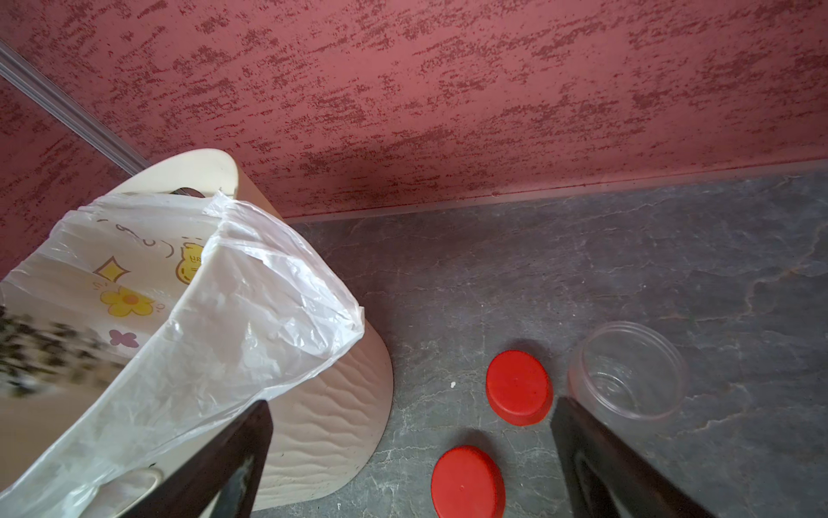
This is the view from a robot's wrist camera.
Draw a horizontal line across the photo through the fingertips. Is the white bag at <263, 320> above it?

yes

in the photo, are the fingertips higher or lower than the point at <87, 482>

higher

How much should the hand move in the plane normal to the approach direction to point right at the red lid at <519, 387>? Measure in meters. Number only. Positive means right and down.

(0.115, 0.169)

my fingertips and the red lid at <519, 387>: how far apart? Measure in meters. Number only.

0.258

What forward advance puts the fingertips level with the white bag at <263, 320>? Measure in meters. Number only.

0.067

